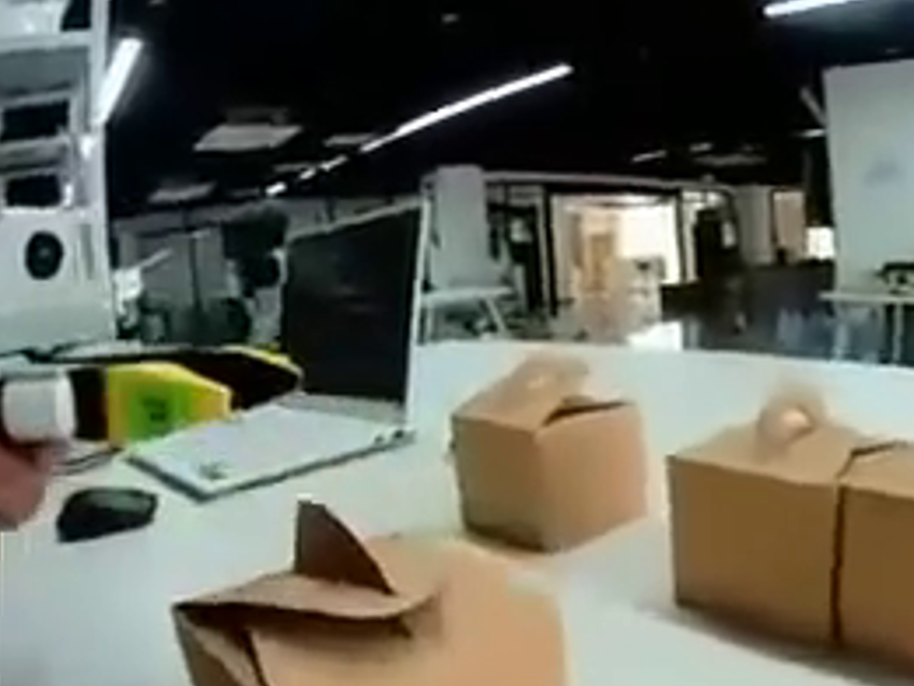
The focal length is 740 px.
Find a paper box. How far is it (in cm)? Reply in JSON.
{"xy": [544, 449], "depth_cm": 45.5}
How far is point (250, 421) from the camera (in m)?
0.943
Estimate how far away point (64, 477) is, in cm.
77.2
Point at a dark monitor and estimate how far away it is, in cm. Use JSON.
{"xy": [351, 271], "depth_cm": 86.6}
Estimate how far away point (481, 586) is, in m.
0.219
